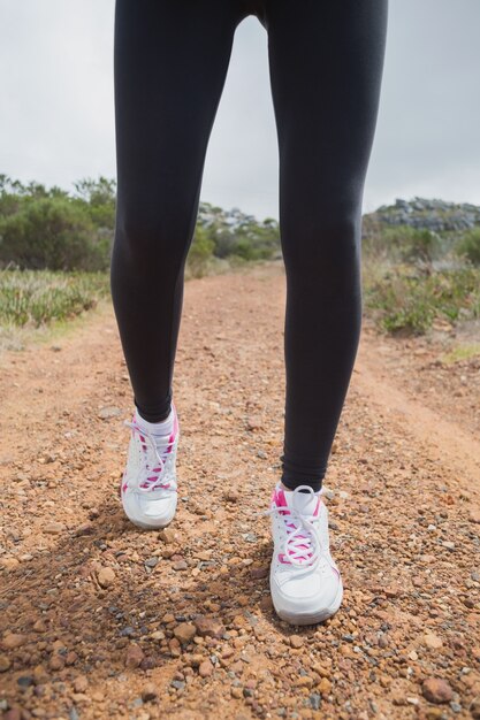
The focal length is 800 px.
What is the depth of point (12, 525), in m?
1.314
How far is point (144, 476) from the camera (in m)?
1.285
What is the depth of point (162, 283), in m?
1.156
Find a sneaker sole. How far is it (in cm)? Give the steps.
Pixel: (311, 615)
Edges: (280, 618), (341, 604)
Size in pixels = √((341 − 280)² + (618 − 604)²) = 63 px
Actual size ≈ 8.3 cm
Depth = focal length × actual size ÷ size in pixels = 800 × 8.3 ÷ 63 = 105.4 cm
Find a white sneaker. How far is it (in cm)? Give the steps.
Pixel: (302, 558)
Edges: (295, 489), (310, 623)
Size in pixels = √((310 − 295)² + (623 − 489)²) = 135 px
Actual size ≈ 19.0 cm
Depth = focal length × actual size ÷ size in pixels = 800 × 19.0 ÷ 135 = 112.6 cm
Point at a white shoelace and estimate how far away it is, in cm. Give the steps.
Pixel: (304, 529)
Edges: (294, 490), (310, 571)
Size in pixels = √((310 − 294)² + (571 − 490)²) = 83 px
Actual size ≈ 11.7 cm
Depth = focal length × actual size ÷ size in pixels = 800 × 11.7 ÷ 83 = 112.8 cm
